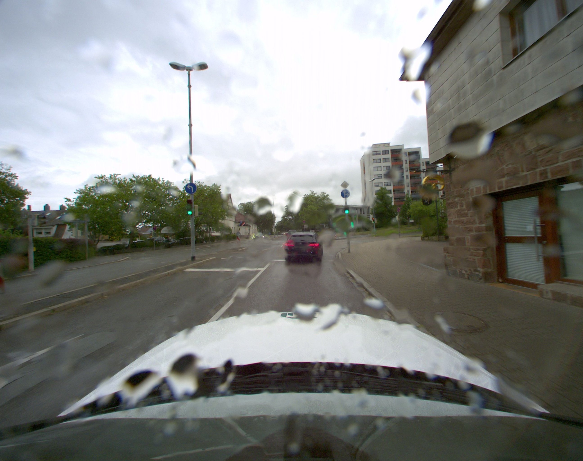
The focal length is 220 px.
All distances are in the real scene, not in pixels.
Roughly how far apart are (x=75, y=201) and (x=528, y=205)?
4554 centimetres

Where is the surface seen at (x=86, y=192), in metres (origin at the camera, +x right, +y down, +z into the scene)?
(-30.61, -5.36, 31.95)

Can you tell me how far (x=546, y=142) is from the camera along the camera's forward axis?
12.3 ft

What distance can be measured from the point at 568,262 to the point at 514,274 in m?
1.04

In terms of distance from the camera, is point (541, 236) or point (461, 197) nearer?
point (541, 236)

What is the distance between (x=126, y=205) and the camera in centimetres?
3404

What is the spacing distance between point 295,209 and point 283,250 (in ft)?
218

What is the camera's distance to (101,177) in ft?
107

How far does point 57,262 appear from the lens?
4.23 metres

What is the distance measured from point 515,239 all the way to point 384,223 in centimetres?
5959

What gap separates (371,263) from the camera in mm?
8892

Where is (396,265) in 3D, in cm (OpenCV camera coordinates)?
(377, 132, 815)

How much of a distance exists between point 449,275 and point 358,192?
29.6 feet

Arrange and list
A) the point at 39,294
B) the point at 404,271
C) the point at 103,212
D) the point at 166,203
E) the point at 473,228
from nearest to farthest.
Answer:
the point at 39,294 < the point at 473,228 < the point at 404,271 < the point at 103,212 < the point at 166,203

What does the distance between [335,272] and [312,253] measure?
2260 mm

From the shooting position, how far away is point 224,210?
37194 mm

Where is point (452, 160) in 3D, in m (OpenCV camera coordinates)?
(4.29, -1.85, 5.95)

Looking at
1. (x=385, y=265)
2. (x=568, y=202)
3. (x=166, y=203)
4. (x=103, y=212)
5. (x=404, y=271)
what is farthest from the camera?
(x=166, y=203)

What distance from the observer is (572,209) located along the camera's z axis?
374cm

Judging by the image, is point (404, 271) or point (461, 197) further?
point (404, 271)

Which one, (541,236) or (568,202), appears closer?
(568,202)

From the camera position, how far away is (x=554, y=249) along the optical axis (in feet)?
13.0

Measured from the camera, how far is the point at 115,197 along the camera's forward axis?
105 feet
